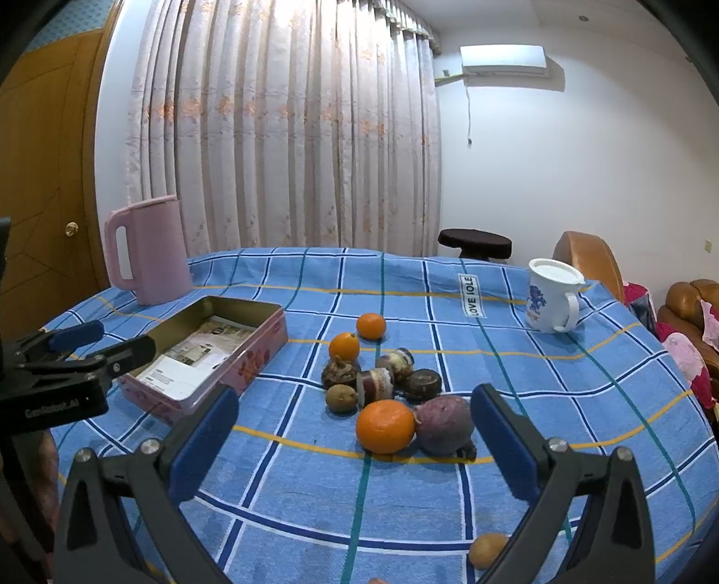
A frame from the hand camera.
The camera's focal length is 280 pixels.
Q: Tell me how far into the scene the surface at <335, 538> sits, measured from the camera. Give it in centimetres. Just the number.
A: 12.6
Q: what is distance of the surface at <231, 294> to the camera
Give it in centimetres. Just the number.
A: 50.2
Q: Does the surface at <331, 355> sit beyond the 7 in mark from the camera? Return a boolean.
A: True
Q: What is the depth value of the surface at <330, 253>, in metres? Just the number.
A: 0.546
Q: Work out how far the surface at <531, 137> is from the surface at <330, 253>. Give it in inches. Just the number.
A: 96.1
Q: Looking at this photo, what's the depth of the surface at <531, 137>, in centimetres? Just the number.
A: 185.1
